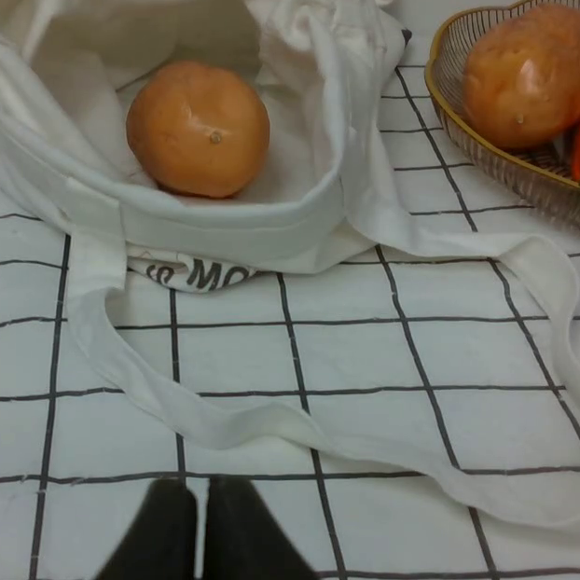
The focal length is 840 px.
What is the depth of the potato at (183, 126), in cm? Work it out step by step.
Real size ≈ 6.5 cm
Endpoints: (127, 118), (268, 140)
Size in pixels = √((268 - 127)² + (140 - 118)²) = 143 px
Depth = focal length × real size / size in pixels = 840 × 6.5 / 143 = 38.2 cm
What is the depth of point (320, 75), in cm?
36.2
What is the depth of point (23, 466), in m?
0.293
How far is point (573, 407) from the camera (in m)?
0.316
